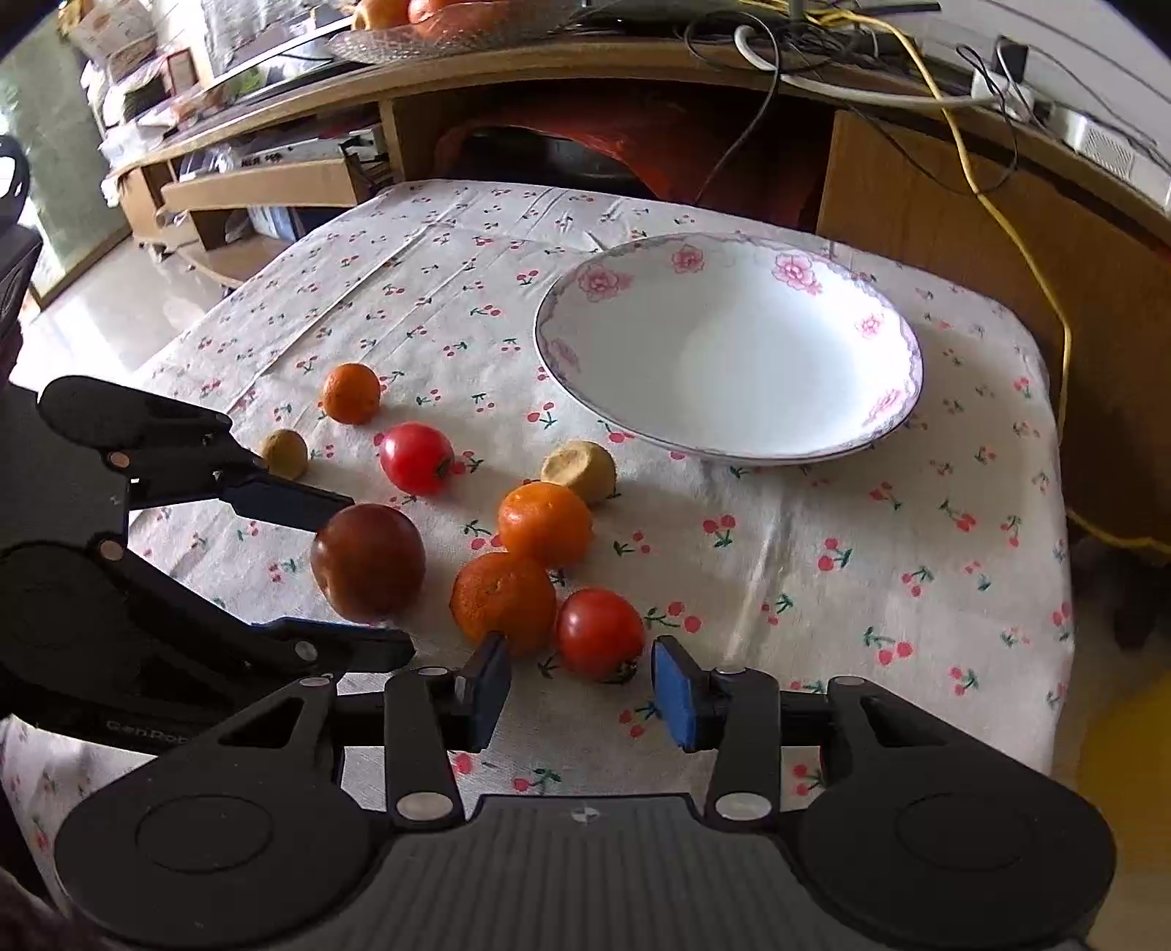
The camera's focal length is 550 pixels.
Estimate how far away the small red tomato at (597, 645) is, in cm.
16.7
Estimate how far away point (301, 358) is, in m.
0.292
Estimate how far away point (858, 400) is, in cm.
22.3
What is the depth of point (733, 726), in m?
0.076
